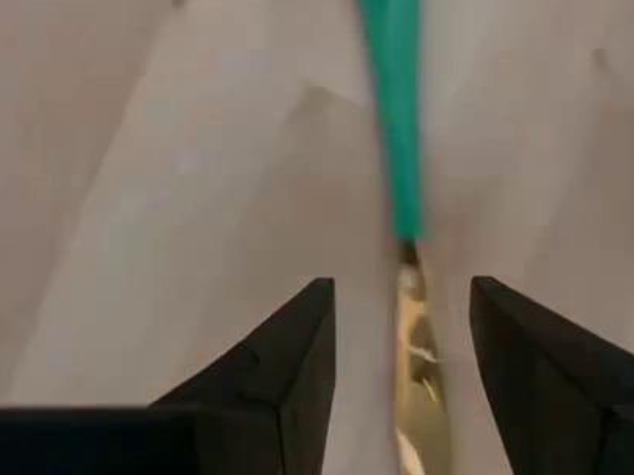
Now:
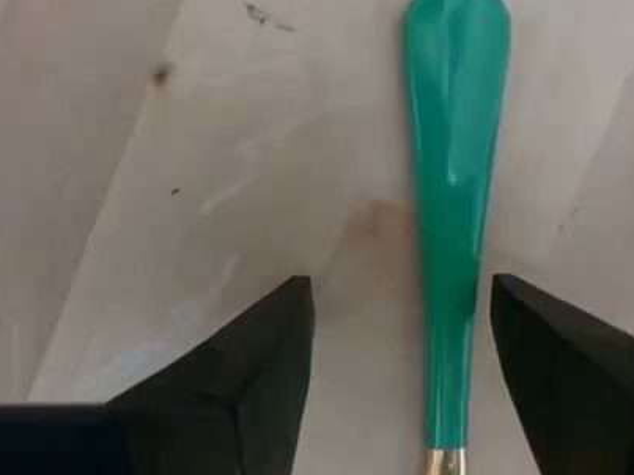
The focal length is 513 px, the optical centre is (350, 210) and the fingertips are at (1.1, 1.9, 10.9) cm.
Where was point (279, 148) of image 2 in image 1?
[262, 51]
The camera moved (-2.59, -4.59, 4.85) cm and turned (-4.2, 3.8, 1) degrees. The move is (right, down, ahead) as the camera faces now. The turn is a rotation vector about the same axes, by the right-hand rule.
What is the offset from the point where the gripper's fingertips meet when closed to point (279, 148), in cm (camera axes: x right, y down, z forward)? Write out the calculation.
In image 1: (262, 51)
Lens distortion: small
Corrected for the turn = (262, 51) rotated by (4.2, -3.8, -1) degrees = (220, 8)
Disparity in y = 8 - 148 = -140 px
Pixels from centre = 8 - 210 = -202 px
Depth = (focal length * move down - pixels from centre * move ahead) / disparity = (513 * (-4.59) - (-202) * 4.85) / (-140) = (-2354.67 - (-979.7)) / (-140) = -1374.97 / (-140) = 9.8 cm
Right of the camera = (x - centre x) * depth / focal length = (279 - 350) * 9.8 / 513 = -1.4 cm
Down from the camera = (y - centre y) * depth / focal length = (148 - 210) * 9.8 / 513 = -1.2 cm
Offset = (right, down, depth) - fingertips = (-1.4, -1.2, 9.8) - (1.1, 1.9, 10.9) = (-2.5, -3.1, -1.1) cm
Is that point where the fingertips would close? no
